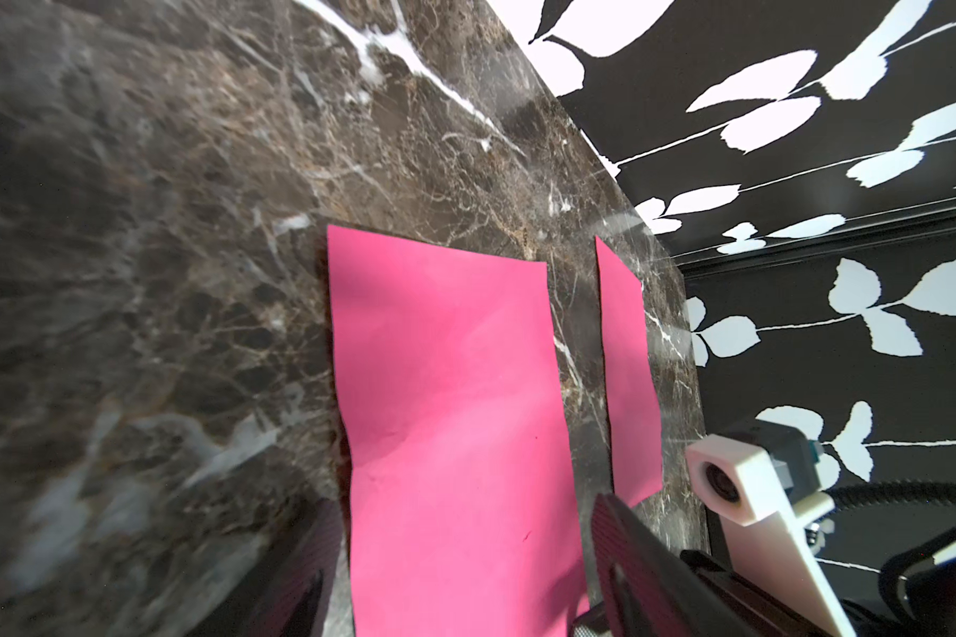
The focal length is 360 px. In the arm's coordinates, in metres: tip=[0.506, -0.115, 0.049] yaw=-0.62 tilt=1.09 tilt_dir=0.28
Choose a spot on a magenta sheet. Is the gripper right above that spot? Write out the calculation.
Magenta sheet: at (634, 414)
Spot straight below the gripper: (390, 498)
Gap right in the picture ≈ 0.282 m
Gap up in the picture ≈ 0.030 m
Picture right, in the arm's axes = (cos(yaw), sin(yaw)) = (cos(-0.62), sin(-0.62)) = (0.814, -0.581)
Picture up, in the arm's axes = (-sin(yaw), cos(yaw)) = (0.581, 0.814)
Move = gap right × picture right + gap up × picture up = 0.282 × (0.814, -0.581) + 0.030 × (0.581, 0.814) = (0.247, -0.139) m
Goal = tip + move = (0.506, -0.115) + (0.247, -0.139) = (0.753, -0.254) m
Distance to move = √(0.247² + (-0.139)²) = 0.283 m
Lined up (within 0.02 m)? 0.283 ≥ 0.02, so no
